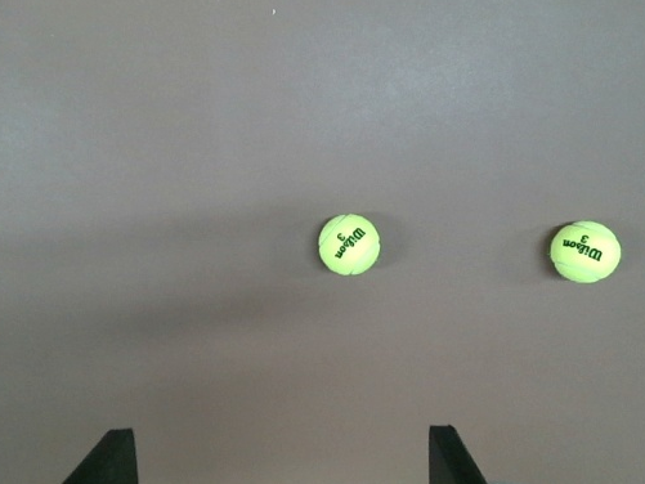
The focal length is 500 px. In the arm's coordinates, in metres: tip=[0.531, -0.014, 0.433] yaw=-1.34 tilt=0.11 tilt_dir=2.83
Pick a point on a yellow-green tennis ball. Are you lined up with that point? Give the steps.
Yellow-green tennis ball: pixel (348, 238)
Spot straight below the gripper: (323, 232)
Gap right in the image ≈ 0.027 m
Gap up in the image ≈ -0.003 m
Image right, in the arm's axes = (cos(yaw), sin(yaw)) = (cos(-1.34), sin(-1.34)) = (0.229, -0.973)
Image up, in the arm's axes = (-sin(yaw), cos(yaw)) = (0.973, 0.229)
Move = gap right × image right + gap up × image up = 0.027 × (0.229, -0.973) + (-0.003) × (0.973, 0.229) = (0.003, -0.027) m
Goal = tip + move = (0.531, -0.014) + (0.003, -0.027) = (0.534, -0.041) m
Distance to move = √(0.003² + (-0.027)²) = 0.027 m
Lined up (within 0.02 m)? 0.027 ≥ 0.02, so no
